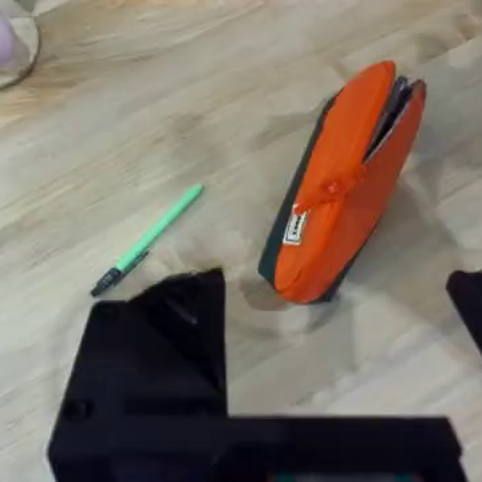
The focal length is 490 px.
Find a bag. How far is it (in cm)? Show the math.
Location: (347, 188)
Edges: (291, 302), (394, 65)
Size in the image = sqrt((394 - 291)^2 + (302 - 65)^2) = 258 px
Real size: about 22.3 cm
Depth = focal length * real size / size in the image = 490 * 22.3 / 258 = 42.4 cm
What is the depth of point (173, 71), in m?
0.50
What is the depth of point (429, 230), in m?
0.49
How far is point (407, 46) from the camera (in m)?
0.52
